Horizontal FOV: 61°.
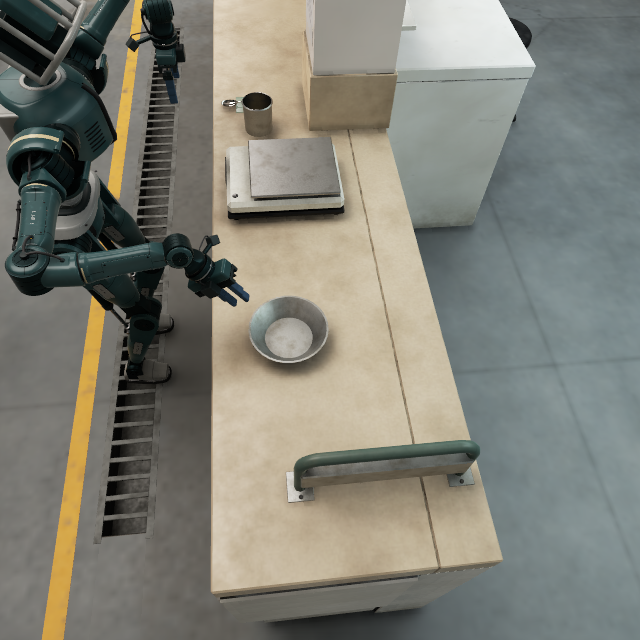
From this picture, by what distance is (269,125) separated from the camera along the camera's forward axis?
1.877 metres

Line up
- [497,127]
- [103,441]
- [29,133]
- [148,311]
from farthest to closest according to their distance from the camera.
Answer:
[497,127], [103,441], [148,311], [29,133]

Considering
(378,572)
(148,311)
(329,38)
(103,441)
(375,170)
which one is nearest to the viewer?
(378,572)

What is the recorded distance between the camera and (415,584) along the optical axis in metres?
1.330

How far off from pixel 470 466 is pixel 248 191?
39.39 inches

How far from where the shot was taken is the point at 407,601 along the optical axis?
167.2 centimetres

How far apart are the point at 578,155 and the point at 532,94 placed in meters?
0.634

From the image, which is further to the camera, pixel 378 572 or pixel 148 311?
pixel 148 311

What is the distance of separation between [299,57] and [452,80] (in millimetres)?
631

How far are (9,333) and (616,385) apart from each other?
278.1 centimetres

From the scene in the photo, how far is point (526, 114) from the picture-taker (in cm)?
353.0

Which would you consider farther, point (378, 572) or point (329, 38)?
point (329, 38)

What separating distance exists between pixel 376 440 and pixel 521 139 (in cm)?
277.4

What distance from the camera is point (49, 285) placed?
112.6cm

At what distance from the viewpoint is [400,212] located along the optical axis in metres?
1.713

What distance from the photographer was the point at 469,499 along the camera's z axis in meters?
1.220

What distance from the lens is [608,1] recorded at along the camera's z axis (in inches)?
173.51

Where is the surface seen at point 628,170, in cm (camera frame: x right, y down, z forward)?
(186.5, -90.4, 325.8)

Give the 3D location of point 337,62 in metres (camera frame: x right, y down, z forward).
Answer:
(0.056, -0.823, 1.724)

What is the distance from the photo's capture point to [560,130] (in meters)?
3.450

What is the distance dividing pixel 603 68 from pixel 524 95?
2.422 ft

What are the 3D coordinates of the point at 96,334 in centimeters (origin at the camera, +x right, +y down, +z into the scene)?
(-103.3, 6.7, 249.2)

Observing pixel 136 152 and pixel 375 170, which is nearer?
pixel 375 170
